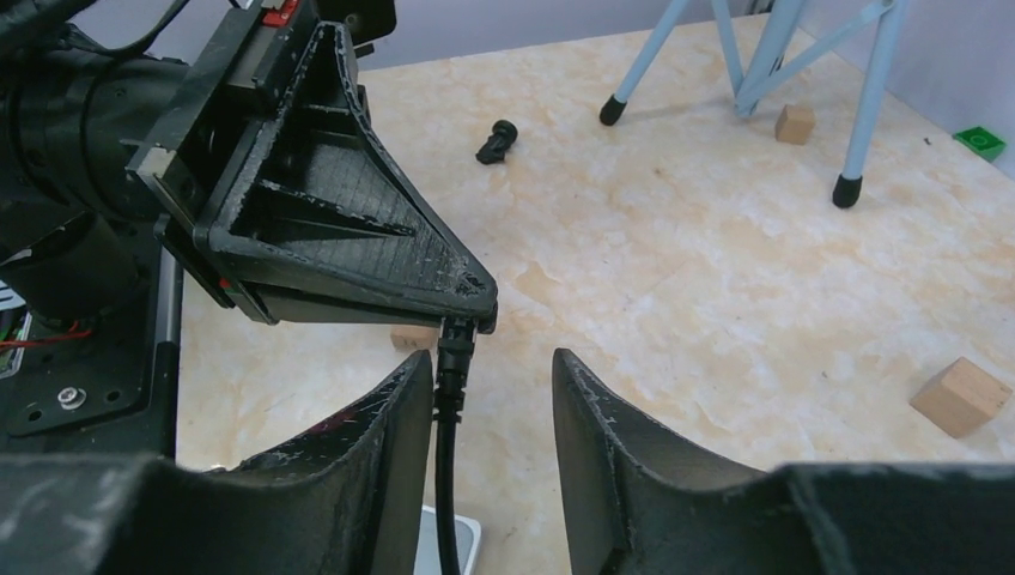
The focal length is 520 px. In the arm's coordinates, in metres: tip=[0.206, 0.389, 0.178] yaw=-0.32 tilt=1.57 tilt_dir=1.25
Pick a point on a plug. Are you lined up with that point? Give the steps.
Plug: at (453, 345)
Spot straight below the gripper: (484, 530)
Error right in the image ≈ -0.012 m
Error up in the image ≈ 0.009 m
Image right, in the arm's axes = (cos(yaw), sin(yaw)) = (cos(-0.32), sin(-0.32)) = (0.949, -0.315)
Image up, in the arm's axes = (-sin(yaw), cos(yaw)) = (0.315, 0.949)
Move = error right × image right + error up × image up = -0.012 × (0.949, -0.315) + 0.009 × (0.315, 0.949) = (-0.009, 0.012) m
Goal = tip + move = (0.206, 0.389) + (-0.009, 0.012) = (0.197, 0.401) m
Length of the move = √((-0.009)² + 0.012²) = 0.015 m
Lined up (within 0.02 m)? 0.015 < 0.02, so yes
